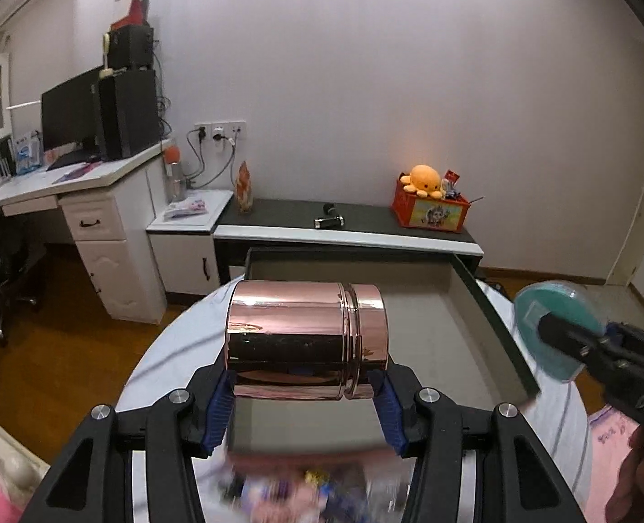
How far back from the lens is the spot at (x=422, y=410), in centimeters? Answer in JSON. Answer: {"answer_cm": 7.1}
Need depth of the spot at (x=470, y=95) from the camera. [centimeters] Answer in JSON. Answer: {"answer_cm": 106.2}
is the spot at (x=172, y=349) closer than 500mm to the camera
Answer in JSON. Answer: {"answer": true}
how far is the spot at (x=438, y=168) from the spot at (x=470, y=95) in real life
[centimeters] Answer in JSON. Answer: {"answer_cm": 43.9}
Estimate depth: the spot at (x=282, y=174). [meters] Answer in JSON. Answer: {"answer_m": 1.288}
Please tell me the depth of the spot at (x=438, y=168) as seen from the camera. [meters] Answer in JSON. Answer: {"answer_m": 1.295}
